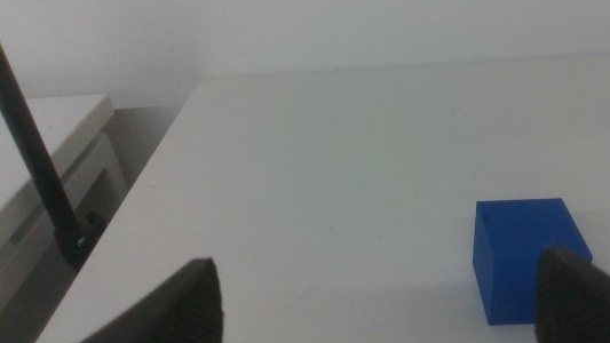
Q1. Spin the picture half a turn in its own plane. Which side of the blue cube at column 524, row 225 is the dark rod at column 34, row 157 on then, right or left?
A1. Right.

Q2. Moving the blue cube at column 524, row 225 and the dark rod at column 34, row 157 only sideways so that one eclipses the other as seen from the camera, which does the eclipsing, the blue cube at column 524, row 225 or the dark rod at column 34, row 157?
A2. The blue cube.

Q3. If the two objects were slid sideways until they lined up along the camera's line of sight, which would be blocked from view, the dark rod at column 34, row 157 or the blue cube at column 524, row 225?
A3. The dark rod.

Q4. If the arm on the image's left takes whichever of the two is further left, which does it take, the blue cube at column 524, row 225 or the dark rod at column 34, row 157?
A4. The dark rod.

Q5. Using screen coordinates where y increases downward, is the dy needed to move a cursor from the blue cube at column 524, row 225 to the dark rod at column 34, row 157 positive or negative?
A5. Negative.

